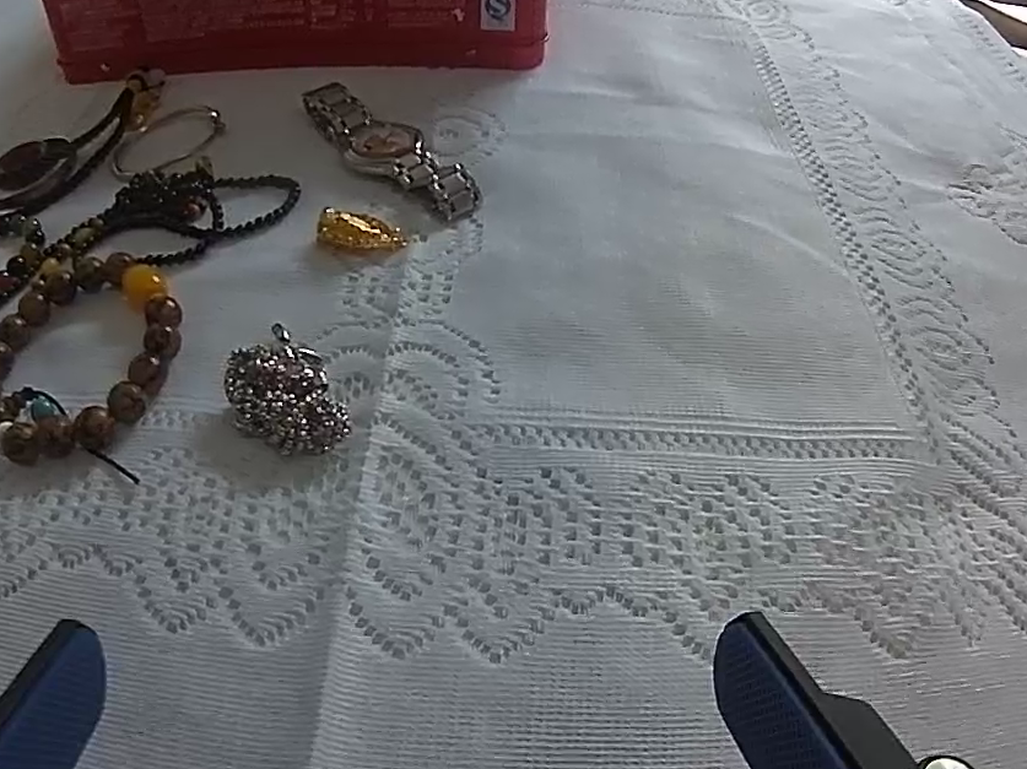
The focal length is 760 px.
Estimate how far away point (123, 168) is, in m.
0.280
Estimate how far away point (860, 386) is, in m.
0.194
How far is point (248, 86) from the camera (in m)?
0.313
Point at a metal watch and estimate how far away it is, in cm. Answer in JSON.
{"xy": [387, 149], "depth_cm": 26.3}
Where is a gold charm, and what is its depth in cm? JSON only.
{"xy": [346, 232], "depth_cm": 23.5}
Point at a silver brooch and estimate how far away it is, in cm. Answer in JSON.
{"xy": [285, 404], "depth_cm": 18.9}
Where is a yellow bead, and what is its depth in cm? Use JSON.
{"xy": [141, 282], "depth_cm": 22.0}
